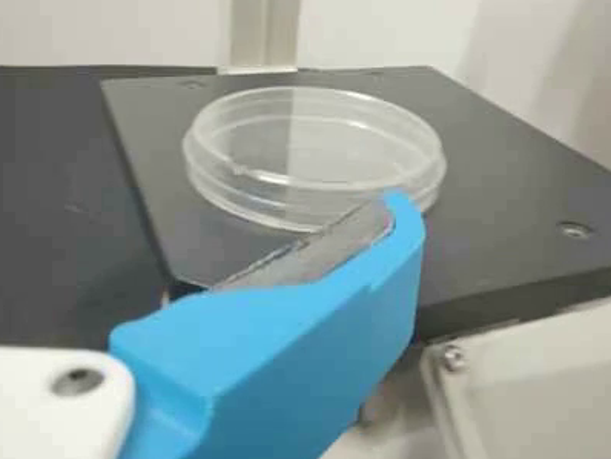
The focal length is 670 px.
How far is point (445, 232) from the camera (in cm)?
20.4
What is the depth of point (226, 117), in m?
0.245
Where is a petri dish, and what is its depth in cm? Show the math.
Pixel: (283, 157)
Endpoints: (184, 158), (444, 158)
Span in pixels = 444 - 184 = 260 px
Real span: about 8.6 cm
Distance = focal length * real span / span in pixels = 670 * 8.6 / 260 = 22.2 cm
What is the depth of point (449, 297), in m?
0.175
